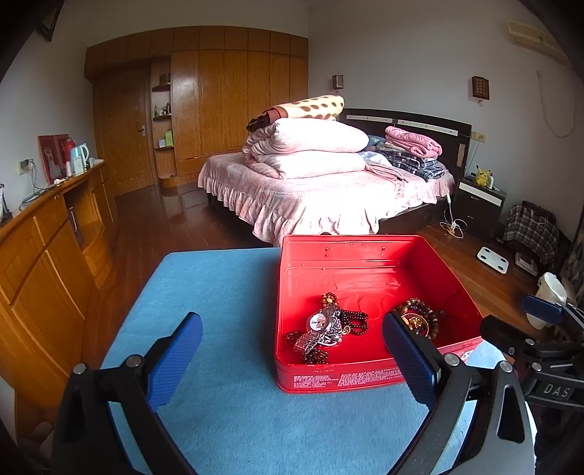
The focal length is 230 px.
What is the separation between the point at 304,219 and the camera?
91.1 cm

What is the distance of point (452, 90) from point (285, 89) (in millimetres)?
2523

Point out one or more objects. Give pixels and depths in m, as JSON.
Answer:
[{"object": "silver wristwatch", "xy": [318, 323], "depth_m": 0.252}, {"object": "blue-covered table", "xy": [226, 292], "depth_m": 0.332}]

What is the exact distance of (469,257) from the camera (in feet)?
4.202

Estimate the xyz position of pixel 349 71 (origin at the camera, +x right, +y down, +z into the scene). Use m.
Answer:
(0.817, -2.537, 2.378)

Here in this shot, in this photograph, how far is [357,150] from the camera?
1.241m

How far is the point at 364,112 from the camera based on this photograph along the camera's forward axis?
8.082 ft

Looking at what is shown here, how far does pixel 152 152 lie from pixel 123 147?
1.734ft

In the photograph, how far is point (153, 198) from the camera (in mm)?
2491

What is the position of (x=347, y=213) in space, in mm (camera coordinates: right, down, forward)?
(257, -162, 1012)

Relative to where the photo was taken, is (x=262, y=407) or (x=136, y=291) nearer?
(x=262, y=407)

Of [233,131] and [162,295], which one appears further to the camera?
[233,131]

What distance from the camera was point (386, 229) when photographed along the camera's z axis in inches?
49.52

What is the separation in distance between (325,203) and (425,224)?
1171 millimetres

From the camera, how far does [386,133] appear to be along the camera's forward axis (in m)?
1.545

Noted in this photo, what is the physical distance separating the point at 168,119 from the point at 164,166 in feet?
2.369

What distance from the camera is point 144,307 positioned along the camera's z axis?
0.960 ft

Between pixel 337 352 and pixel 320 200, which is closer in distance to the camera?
pixel 337 352
